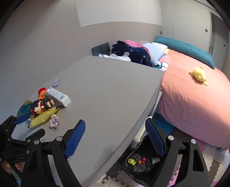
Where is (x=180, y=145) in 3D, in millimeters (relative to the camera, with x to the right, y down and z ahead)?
(65, 48, 59)

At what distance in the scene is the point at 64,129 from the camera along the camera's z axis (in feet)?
0.618

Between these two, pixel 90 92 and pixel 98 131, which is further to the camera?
pixel 90 92

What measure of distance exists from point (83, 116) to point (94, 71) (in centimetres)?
22.4

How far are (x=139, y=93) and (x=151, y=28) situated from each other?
65.38 inches

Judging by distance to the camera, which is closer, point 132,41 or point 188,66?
point 132,41

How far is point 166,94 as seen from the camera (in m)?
0.650

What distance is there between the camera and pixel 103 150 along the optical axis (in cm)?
15.1

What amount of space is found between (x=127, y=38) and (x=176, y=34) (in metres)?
2.144

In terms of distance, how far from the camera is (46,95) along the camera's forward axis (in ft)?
0.930

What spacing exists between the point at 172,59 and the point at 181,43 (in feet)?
2.485

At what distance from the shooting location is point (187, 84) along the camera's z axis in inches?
24.40

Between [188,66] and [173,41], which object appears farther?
[173,41]

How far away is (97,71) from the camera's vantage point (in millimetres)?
362

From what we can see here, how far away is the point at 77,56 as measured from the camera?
494 mm

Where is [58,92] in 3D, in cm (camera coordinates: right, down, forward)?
(-19.1, -1.6, 25.5)

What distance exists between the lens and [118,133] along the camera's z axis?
0.568 feet
